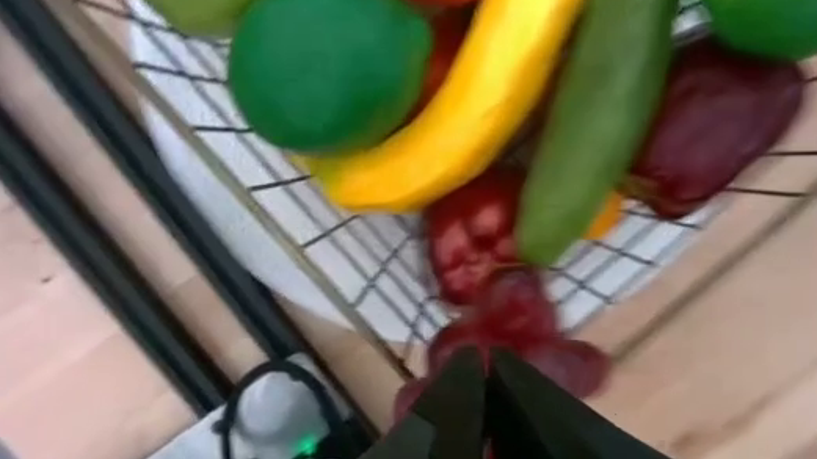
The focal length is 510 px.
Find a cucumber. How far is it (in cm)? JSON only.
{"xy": [604, 105], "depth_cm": 18.6}
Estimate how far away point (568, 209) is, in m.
0.195
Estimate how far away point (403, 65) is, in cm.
18.8
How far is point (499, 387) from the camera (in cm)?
8.8
